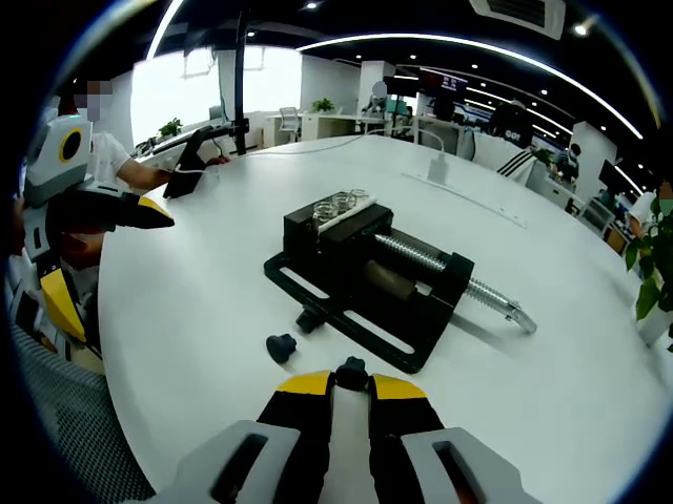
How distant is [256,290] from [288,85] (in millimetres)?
4905

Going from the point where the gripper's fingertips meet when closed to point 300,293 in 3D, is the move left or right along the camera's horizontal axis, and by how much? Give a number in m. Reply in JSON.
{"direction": "left", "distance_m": 0.040}

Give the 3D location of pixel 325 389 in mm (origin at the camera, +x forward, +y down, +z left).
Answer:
(85, 52, 10)

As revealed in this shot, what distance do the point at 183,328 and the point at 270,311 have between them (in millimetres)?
74

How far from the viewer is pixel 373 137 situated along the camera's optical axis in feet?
3.091

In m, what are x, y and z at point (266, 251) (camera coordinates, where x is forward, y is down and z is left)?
(0.210, -0.015, 0.080)

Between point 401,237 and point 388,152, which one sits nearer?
point 401,237

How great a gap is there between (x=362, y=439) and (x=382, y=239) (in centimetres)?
14.0

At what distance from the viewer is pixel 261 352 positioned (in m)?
0.131

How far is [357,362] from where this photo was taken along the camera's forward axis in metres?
0.121

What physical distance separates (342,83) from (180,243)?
5530mm

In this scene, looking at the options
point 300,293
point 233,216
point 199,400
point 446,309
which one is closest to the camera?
point 199,400

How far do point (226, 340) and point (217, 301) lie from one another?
40 millimetres

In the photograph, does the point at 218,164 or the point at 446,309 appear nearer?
the point at 446,309

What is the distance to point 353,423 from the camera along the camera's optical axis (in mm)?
101

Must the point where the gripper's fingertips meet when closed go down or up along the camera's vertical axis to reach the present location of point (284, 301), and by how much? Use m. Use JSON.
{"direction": "up", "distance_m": 0.035}

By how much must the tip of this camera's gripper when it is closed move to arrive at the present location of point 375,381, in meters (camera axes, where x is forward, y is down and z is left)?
(-0.027, -0.005, -0.010)

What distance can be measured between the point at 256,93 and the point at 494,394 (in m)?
4.768

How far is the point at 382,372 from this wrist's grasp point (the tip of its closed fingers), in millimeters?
18

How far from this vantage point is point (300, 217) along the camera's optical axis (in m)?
0.176

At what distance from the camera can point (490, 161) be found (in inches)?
31.27

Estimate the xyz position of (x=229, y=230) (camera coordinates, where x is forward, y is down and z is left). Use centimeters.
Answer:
(23.7, -4.3, 14.0)

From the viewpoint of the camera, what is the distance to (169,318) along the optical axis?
13.6 cm

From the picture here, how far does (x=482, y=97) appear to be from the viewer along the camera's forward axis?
3.034 meters

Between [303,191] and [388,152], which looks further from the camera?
[388,152]

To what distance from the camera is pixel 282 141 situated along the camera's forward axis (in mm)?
3554

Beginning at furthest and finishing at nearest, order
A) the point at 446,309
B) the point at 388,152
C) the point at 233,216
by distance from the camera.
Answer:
1. the point at 388,152
2. the point at 233,216
3. the point at 446,309
